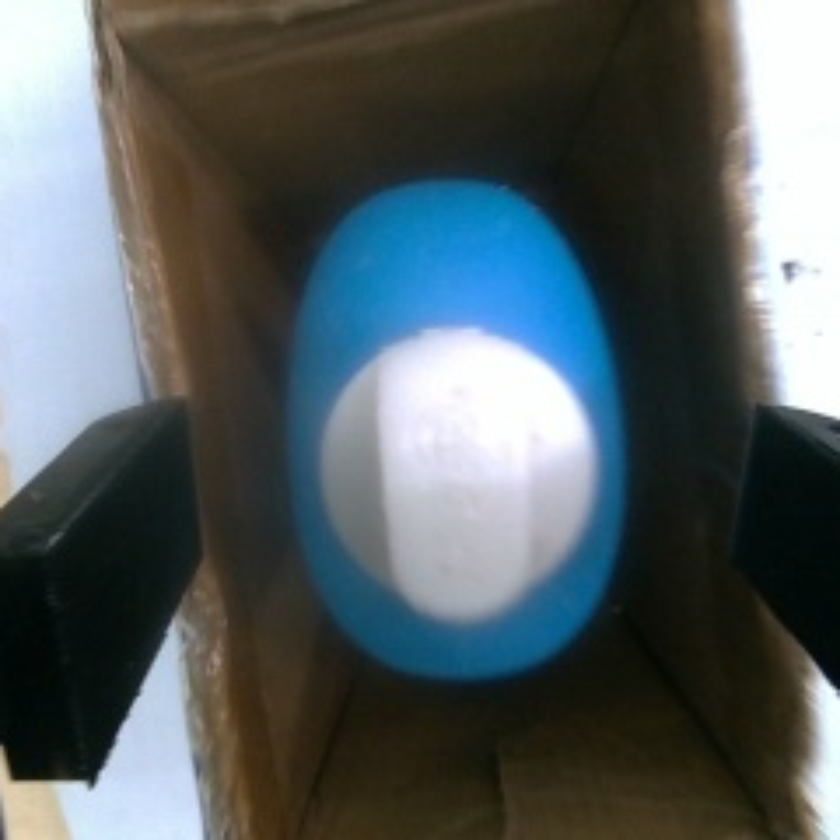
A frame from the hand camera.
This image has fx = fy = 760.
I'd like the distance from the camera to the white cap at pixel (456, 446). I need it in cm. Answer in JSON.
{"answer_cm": 8.3}

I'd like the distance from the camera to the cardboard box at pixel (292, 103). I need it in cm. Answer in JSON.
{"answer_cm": 15.7}

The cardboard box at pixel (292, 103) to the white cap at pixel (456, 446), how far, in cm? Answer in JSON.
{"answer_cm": 10.5}

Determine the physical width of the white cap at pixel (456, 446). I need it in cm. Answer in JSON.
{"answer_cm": 3.2}

